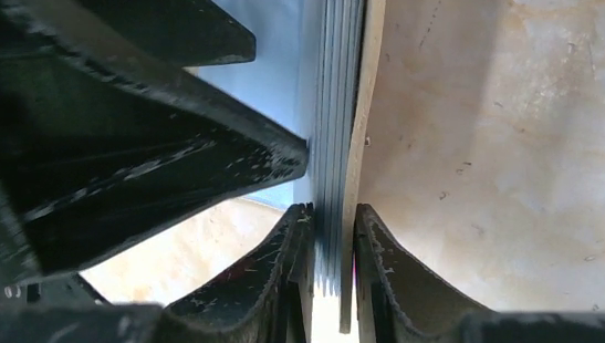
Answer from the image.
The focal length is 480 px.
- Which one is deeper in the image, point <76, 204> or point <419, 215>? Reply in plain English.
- Farther: point <419, 215>
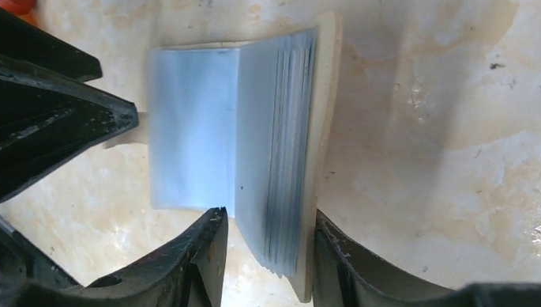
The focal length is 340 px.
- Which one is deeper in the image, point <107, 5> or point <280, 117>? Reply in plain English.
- Farther: point <107, 5>
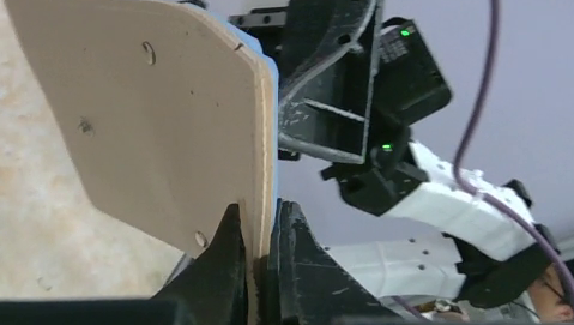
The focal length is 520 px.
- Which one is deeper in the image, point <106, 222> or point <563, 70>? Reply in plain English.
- Farther: point <563, 70>
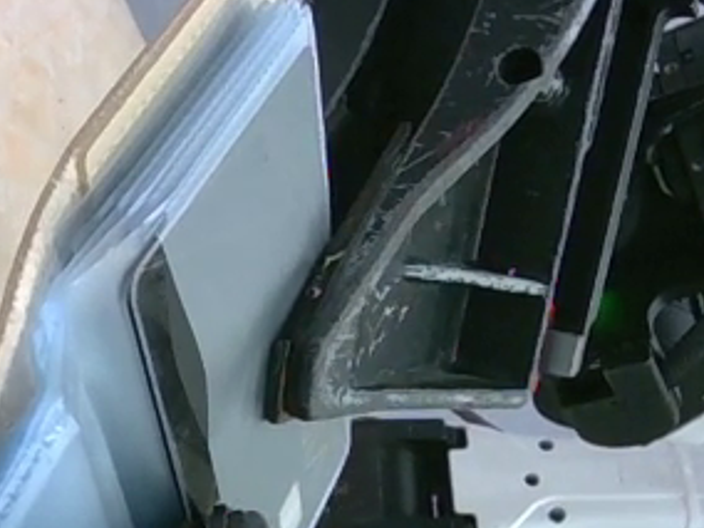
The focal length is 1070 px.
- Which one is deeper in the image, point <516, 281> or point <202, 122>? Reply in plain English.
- Farther: point <516, 281>
